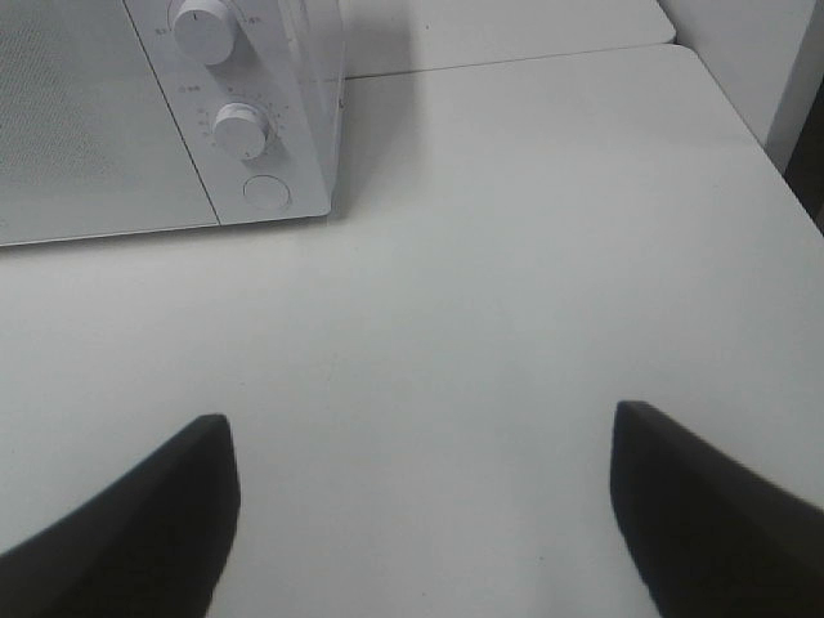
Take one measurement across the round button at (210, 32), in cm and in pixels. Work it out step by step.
True size ≈ 3.8 cm
Opposite edges: (174, 32), (237, 32)
Apparent size = 237 - 174 = 63 px
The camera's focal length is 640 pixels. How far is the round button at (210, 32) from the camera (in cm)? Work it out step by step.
Distance from the camera = focal length · true size / apparent size = 640 · 3.8 / 63 = 38.6 cm
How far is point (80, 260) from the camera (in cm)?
52.6
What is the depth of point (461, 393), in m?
0.417
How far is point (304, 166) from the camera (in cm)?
49.3
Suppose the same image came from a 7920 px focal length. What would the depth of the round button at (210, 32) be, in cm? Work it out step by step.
Distance from the camera = focal length · true size / apparent size = 7920 · 3.8 / 63 = 477.7 cm
